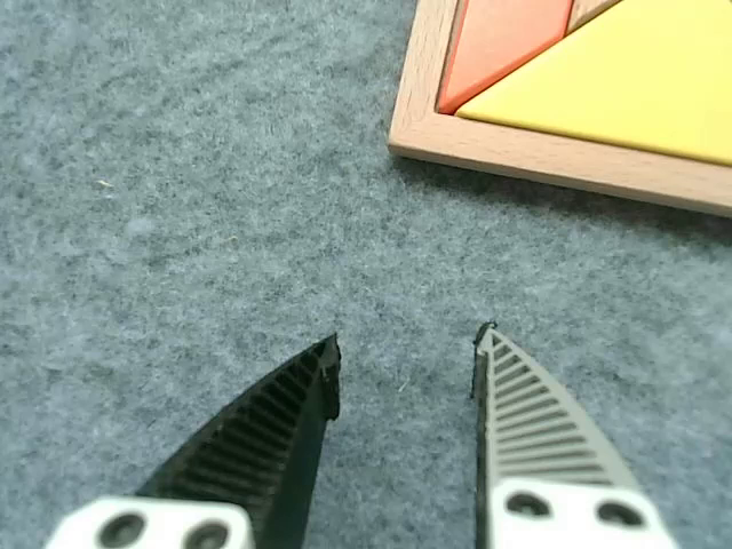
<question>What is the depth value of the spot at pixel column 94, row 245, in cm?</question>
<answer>About 14.1 centimetres.</answer>
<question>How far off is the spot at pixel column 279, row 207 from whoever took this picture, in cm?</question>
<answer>About 13.8 centimetres.</answer>
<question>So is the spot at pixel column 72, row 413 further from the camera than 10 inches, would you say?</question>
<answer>No.</answer>
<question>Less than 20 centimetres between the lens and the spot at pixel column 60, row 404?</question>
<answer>Yes.</answer>
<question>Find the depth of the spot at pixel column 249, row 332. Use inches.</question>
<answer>About 5.4 inches.</answer>
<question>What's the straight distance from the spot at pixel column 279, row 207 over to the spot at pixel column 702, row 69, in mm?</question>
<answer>About 108 millimetres.</answer>
